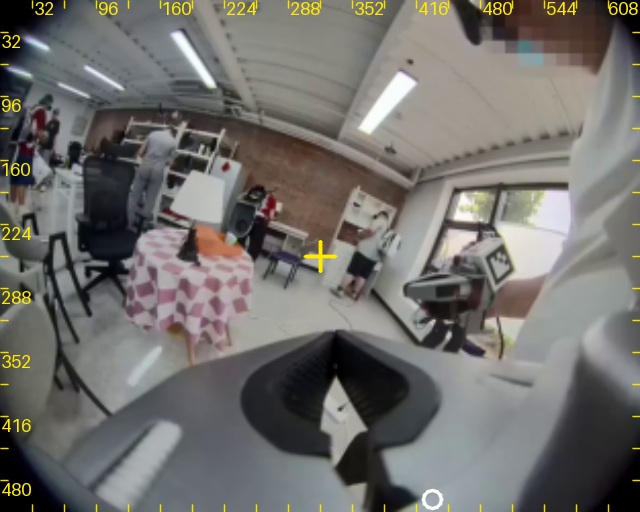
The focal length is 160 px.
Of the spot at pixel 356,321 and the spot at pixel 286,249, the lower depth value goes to the spot at pixel 356,321.
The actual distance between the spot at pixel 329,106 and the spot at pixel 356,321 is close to 3.4 m.
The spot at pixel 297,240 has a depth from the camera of 3.4 m.
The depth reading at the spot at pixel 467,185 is 2.0 m.
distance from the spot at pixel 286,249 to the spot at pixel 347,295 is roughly 1.5 m
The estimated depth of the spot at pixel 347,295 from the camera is 2.9 m.
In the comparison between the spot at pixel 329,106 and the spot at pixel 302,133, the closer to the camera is the spot at pixel 329,106.
